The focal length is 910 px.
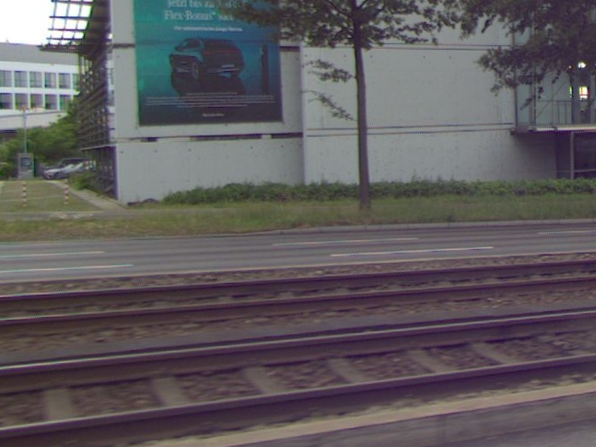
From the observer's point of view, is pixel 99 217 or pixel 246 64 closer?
pixel 99 217

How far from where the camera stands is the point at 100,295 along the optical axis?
1012cm

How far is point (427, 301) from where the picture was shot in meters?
9.06

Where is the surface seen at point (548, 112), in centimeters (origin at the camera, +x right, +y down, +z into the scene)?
(1196, -509, 4249)

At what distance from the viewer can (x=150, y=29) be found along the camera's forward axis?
127 feet

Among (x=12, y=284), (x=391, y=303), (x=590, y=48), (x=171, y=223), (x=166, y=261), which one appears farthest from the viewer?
(x=590, y=48)

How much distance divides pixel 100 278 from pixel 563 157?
34.8 metres

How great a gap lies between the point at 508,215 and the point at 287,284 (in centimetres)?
1409

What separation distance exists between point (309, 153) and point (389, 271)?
93.5 ft

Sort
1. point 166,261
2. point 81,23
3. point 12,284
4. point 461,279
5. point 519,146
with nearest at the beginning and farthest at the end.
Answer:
point 461,279, point 12,284, point 166,261, point 519,146, point 81,23

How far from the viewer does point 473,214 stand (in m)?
23.5

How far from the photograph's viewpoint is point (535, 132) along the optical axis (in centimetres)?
4229

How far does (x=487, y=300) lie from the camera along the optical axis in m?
9.04

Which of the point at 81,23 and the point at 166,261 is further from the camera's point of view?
the point at 81,23

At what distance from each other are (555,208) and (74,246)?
13029 mm

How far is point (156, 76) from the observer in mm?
38874

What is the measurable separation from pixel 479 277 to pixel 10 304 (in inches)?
182

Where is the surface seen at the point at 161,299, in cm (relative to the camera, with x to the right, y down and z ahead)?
(-133, 74, 1012)

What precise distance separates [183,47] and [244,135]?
426 cm

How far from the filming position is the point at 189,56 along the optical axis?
3912 centimetres

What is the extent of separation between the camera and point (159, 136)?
3914 cm

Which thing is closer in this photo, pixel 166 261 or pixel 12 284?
pixel 12 284

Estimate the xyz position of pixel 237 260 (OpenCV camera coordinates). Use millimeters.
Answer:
(-785, 487, 13483)
